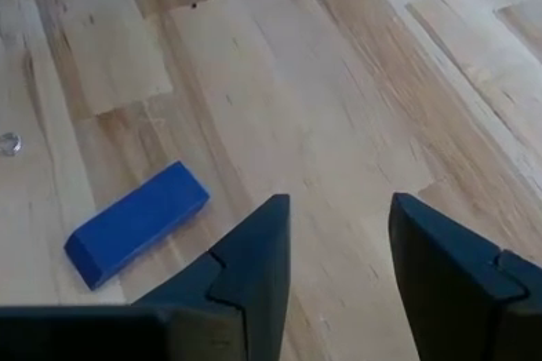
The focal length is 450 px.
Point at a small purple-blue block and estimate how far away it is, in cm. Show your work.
Location: (138, 222)
Endpoints: (119, 200), (152, 245)
Span in the image = √((152 − 119)² + (245 − 200)²) = 56 px
True span ≈ 2.0 cm
Depth = focal length × true span / span in the image = 450 × 2.0 / 56 = 16.1 cm
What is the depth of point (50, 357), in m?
0.035
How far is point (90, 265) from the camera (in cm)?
15.0
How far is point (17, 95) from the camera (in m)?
0.188
